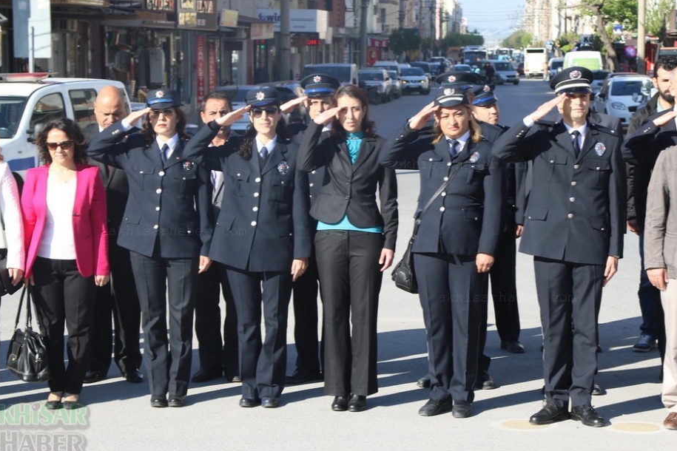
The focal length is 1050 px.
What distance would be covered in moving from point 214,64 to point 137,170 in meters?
36.6

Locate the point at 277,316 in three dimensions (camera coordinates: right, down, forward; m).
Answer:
(-0.39, 0.59, 6.80)

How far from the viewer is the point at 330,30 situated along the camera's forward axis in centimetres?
5710

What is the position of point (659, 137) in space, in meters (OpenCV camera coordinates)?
(2.14, -0.59, 6.97)

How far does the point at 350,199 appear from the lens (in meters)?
6.73

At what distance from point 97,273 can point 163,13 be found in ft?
76.1

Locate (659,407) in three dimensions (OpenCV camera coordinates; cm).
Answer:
(206, 117, 670)

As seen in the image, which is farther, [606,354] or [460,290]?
[606,354]

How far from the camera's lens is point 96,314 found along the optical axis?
294 inches

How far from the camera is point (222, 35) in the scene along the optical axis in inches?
1649

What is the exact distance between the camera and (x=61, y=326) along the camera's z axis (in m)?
6.69

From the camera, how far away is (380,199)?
686 centimetres

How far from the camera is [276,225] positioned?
6803mm

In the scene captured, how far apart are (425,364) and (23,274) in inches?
120

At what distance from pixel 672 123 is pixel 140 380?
4.08 m

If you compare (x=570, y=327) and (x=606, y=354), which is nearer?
(x=570, y=327)

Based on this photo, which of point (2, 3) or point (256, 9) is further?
point (256, 9)

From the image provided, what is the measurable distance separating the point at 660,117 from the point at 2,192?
165 inches

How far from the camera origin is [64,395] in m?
6.78

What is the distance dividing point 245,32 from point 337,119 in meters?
35.9

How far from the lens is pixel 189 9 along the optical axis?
31166mm

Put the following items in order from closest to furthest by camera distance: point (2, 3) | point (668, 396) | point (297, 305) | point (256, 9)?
1. point (668, 396)
2. point (297, 305)
3. point (2, 3)
4. point (256, 9)

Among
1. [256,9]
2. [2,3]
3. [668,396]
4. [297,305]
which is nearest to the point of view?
[668,396]
